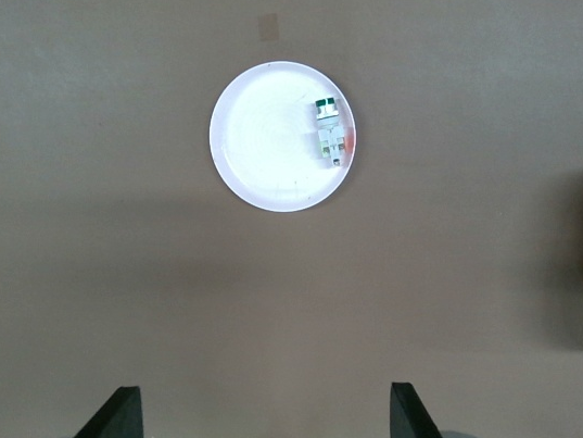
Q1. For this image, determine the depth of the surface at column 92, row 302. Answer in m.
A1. 0.627 m

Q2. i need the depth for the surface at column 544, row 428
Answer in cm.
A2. 61.8 cm

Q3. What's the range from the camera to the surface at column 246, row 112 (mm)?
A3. 545 mm

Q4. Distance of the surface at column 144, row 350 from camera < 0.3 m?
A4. No

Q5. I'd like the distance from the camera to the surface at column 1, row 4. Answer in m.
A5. 0.543 m

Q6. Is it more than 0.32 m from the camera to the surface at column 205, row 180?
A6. Yes

